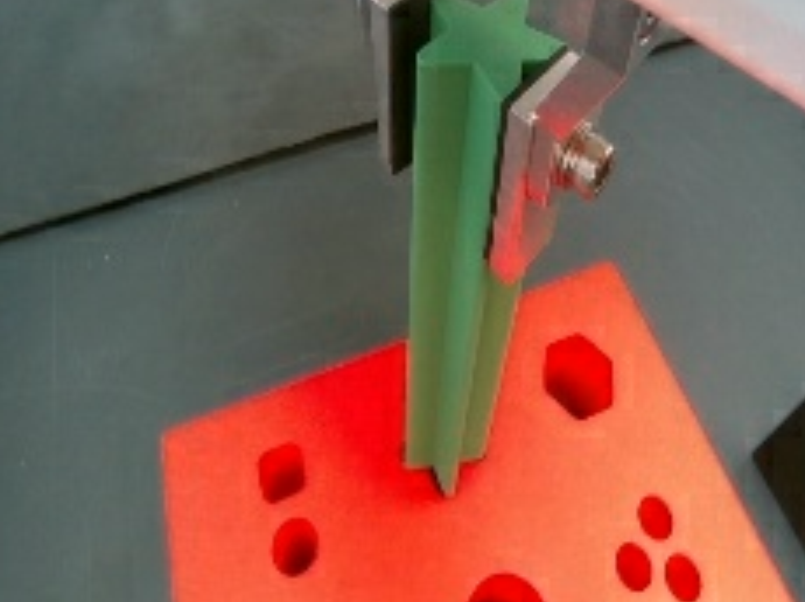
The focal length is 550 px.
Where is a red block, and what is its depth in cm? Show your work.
Location: (645, 600)
Edge pixels: (169, 505), (740, 505)
Span in the image = 740 - 169 = 571 px
Physical span ≈ 24.1 cm
Distance = focal length · physical span / span in the image = 550 · 24.1 / 571 = 23.2 cm
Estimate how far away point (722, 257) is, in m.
0.362
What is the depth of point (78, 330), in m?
0.316
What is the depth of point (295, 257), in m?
0.347
